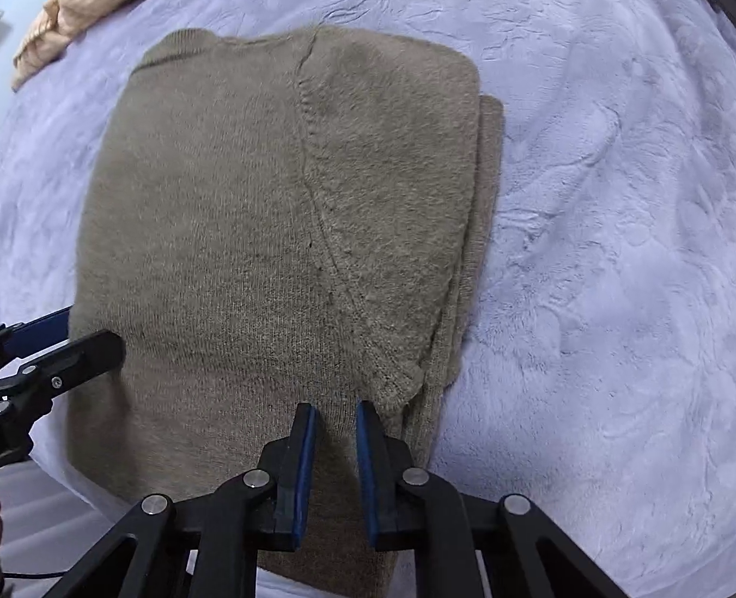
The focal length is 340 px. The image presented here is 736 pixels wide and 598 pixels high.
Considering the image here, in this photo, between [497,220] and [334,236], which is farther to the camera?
[497,220]

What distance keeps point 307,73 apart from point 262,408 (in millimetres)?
150

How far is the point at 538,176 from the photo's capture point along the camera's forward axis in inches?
5.52

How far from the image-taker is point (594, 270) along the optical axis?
0.128 m

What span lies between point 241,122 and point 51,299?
0.773 ft

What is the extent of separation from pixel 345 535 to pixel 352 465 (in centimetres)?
3.2

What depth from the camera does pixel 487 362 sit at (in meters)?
0.126

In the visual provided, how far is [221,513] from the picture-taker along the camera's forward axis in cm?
5.7

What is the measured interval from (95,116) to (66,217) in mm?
124

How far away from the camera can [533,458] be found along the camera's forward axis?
0.372 feet

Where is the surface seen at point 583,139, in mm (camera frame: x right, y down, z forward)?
(116, -88, 138)

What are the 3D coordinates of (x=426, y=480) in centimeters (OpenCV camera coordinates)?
(1.5, 4.3, 7.2)

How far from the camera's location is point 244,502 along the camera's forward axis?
0.203ft

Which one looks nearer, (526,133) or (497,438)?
(497,438)

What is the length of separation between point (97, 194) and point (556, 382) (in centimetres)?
24.8

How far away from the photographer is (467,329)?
5.14 inches

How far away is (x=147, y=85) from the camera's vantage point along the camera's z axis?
0.155 m

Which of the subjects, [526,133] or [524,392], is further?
[526,133]

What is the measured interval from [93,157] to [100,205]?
0.156 meters

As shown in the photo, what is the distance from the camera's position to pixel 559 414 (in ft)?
0.381

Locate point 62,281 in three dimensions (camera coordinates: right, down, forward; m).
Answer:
(-0.252, -0.022, 0.195)
